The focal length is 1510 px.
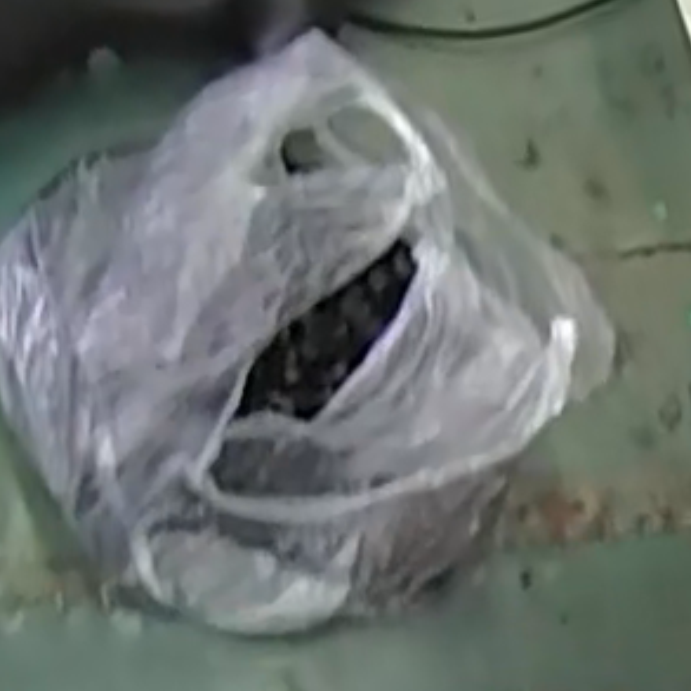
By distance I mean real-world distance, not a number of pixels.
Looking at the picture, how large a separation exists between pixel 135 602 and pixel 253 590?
0.178 ft

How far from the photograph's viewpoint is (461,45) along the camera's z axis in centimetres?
90.7

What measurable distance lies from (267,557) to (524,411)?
0.142m

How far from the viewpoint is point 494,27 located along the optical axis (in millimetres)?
915

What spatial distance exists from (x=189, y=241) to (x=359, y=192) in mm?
86

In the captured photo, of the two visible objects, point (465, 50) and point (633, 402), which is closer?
point (633, 402)

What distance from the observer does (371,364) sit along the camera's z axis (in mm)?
685

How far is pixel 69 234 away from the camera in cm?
74.8

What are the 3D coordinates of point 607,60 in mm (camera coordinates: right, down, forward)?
(159, -173, 915)

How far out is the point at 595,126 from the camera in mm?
876

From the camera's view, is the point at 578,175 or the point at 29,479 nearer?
the point at 29,479

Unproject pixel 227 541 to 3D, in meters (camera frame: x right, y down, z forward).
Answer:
(-0.054, 0.089, 0.707)

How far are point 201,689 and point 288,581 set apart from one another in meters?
0.061

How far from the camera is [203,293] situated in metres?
0.682

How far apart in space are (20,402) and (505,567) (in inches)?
9.71

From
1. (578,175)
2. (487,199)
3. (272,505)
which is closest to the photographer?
(272,505)

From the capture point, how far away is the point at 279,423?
69.4cm

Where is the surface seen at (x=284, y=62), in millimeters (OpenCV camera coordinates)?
(-29, -133, 703)

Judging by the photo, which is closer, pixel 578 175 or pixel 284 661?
pixel 284 661

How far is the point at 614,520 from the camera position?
774mm

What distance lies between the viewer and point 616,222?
85.4 cm

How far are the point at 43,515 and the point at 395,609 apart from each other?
6.72 inches

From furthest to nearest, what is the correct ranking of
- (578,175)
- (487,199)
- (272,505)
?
1. (578,175)
2. (487,199)
3. (272,505)
